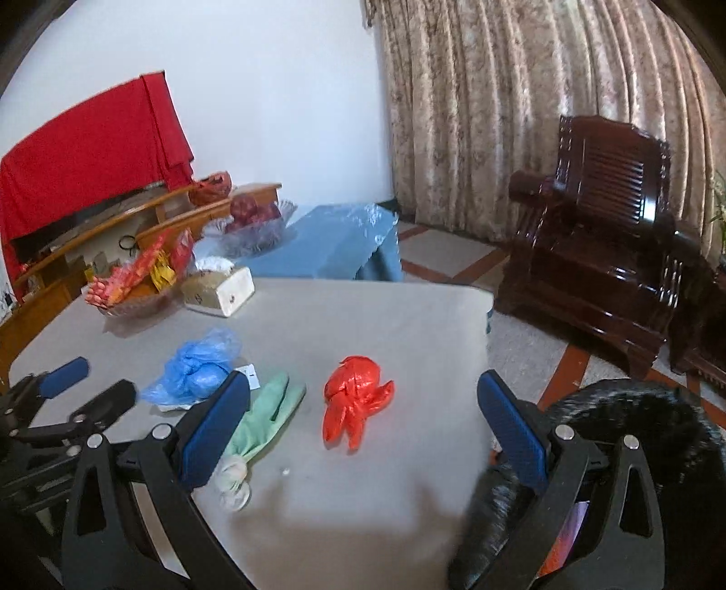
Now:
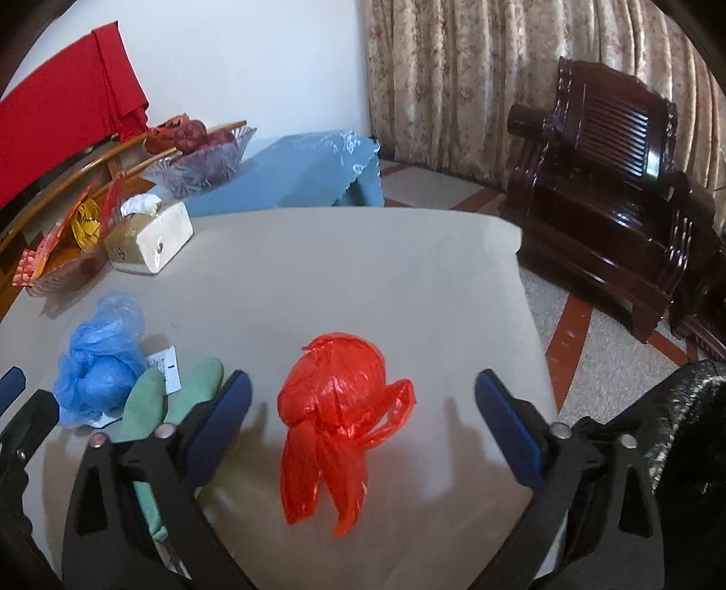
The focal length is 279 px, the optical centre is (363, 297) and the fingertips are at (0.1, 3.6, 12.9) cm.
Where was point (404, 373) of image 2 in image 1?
[391, 378]
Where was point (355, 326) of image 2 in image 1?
[367, 354]
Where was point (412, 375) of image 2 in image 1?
[395, 378]
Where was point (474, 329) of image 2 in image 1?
[436, 360]
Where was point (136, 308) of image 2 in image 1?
[236, 337]
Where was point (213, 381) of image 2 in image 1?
[284, 381]
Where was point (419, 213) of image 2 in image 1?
[415, 286]
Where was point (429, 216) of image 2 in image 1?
[421, 288]
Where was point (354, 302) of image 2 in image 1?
[367, 341]
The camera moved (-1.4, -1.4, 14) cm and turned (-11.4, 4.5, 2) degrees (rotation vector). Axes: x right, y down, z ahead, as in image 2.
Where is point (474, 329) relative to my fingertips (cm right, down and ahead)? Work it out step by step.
Match in image 1: (436, 360)
Lens distortion: small
Corrected for the turn = (436, 360) rotated by (11.4, -4.5, -2) degrees = (413, 301)
Disparity in x = 413 - 474 = -61 px
Pixels from centre = 413 - 363 = 50 px
Depth = (focal length × move right - pixels from centre × move ahead) / disparity = (279 × (-1.4) - 50 × 14) / (-61) = (-390.6 - 700) / (-61) = -1090.6 / (-61) = 17.9 cm
Right of the camera ≈ 7.5 cm
Down from the camera ≈ 2.2 cm
Offset = (right, down, depth) - fingertips = (7.5, 2.2, 17.9) - (0.1, 3.6, 12.9) = (7.4, -1.4, 5.0) cm
Between the fingers? no
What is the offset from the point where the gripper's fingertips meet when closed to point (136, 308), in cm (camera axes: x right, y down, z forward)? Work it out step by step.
Match in image 1: (236, 337)
Lens distortion: too large to triangulate
Estimated depth ≈ 14.3 cm
Right of the camera ≈ -15.5 cm
Down from the camera ≈ 0.8 cm
Offset = (right, down, depth) - fingertips = (-15.5, 0.8, 14.3) - (0.1, 3.6, 12.9) = (-15.6, -2.8, 1.4) cm
Between the fingers? no
